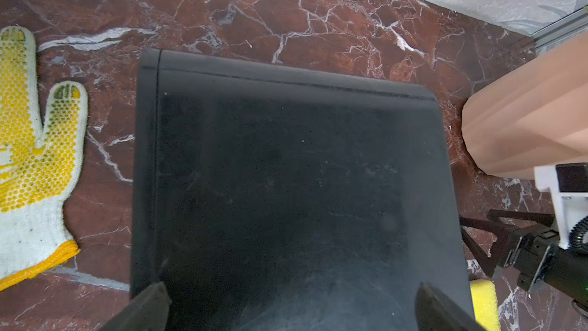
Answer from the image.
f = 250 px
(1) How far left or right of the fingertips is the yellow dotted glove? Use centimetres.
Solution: Left by 25.3cm
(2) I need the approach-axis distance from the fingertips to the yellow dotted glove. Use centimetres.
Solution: ~13.3cm
